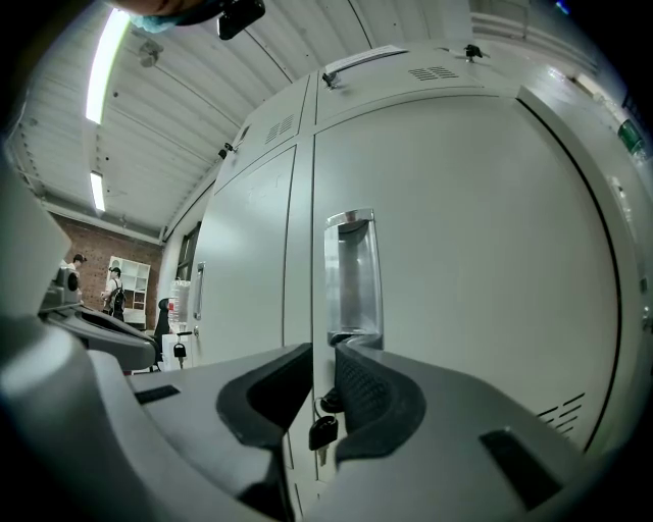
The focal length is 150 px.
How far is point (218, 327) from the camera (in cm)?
17.9
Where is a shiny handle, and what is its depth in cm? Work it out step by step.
Position in the image: (352, 276)
Edges: (351, 212), (355, 336)
Apparent size = √((355 - 351)² + (336 - 212)²) = 124 px
True size ≈ 9.6 cm
Depth = focal length · true size / apparent size = 150 · 9.6 / 124 = 11.6 cm
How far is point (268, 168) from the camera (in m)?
0.20
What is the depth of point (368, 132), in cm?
13.2
